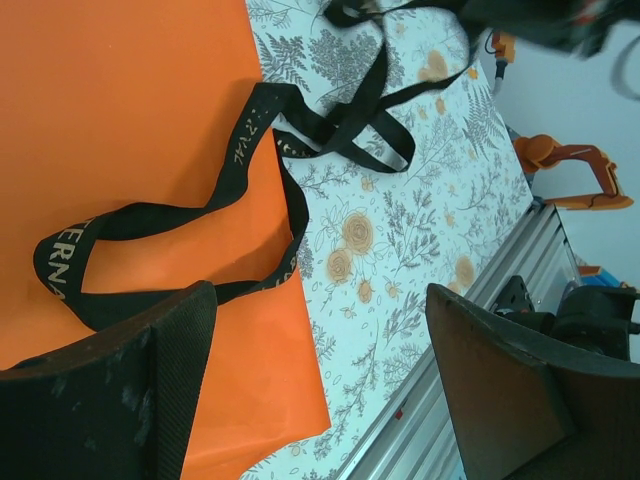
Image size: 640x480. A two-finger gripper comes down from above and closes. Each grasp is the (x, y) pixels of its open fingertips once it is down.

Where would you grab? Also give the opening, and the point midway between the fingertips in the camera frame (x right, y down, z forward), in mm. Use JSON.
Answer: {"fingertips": [[258, 257], [285, 301]], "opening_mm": 34, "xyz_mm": [-28, 25, 253]}

